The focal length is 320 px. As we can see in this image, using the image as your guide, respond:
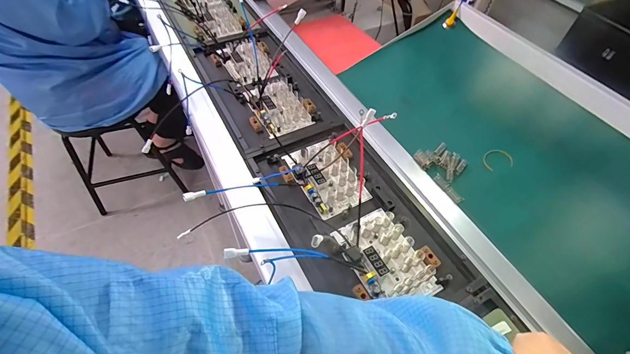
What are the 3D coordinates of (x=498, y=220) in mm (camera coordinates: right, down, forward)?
(274, 65, 473)

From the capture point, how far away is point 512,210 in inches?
18.62

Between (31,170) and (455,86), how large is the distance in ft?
5.451

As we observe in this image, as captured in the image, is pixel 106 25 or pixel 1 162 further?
pixel 1 162

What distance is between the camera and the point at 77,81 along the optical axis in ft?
2.755

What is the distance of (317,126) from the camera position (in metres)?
0.577

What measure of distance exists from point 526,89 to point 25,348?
70.1 cm

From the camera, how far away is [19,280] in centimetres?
16.4

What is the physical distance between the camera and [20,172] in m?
1.335

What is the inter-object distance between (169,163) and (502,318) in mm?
1202

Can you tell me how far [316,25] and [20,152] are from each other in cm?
143.1

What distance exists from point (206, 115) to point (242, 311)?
0.607 meters

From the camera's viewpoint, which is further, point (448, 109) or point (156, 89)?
point (156, 89)

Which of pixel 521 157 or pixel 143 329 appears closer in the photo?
pixel 143 329

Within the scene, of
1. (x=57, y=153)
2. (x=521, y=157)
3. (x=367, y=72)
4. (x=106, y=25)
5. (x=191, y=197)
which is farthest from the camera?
(x=57, y=153)

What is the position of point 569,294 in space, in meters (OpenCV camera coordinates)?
(0.339, 0.158, 0.424)

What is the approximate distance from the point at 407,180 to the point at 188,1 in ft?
2.309

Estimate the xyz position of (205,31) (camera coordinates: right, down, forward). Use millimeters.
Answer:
(-251, -333, 727)

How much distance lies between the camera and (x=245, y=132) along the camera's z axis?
21.83 inches

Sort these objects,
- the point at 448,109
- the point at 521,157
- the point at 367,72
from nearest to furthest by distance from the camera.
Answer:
the point at 521,157 → the point at 448,109 → the point at 367,72

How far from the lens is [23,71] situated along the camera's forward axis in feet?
2.554

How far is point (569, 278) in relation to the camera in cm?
42.9

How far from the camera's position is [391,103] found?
1.977ft
